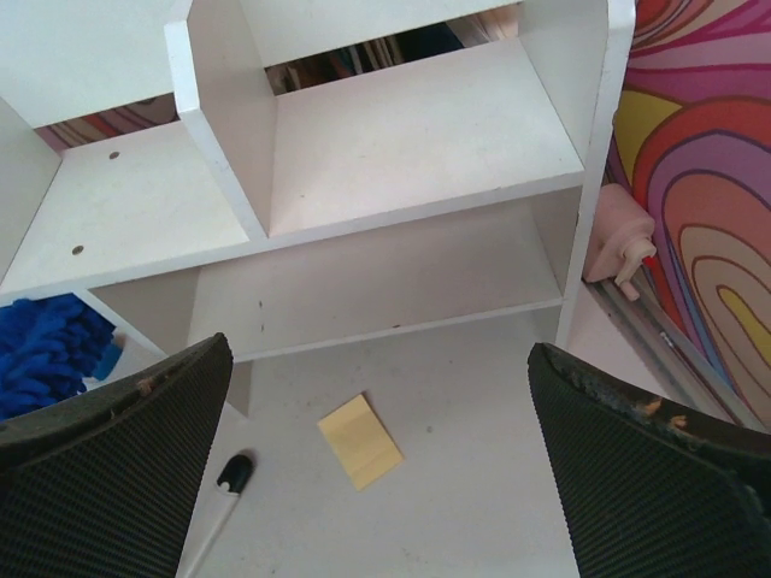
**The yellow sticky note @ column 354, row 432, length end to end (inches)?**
Approx. 2.9 in

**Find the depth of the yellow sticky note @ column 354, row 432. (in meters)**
Approx. 0.457 m

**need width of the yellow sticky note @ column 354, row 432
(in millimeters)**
Approx. 51 mm

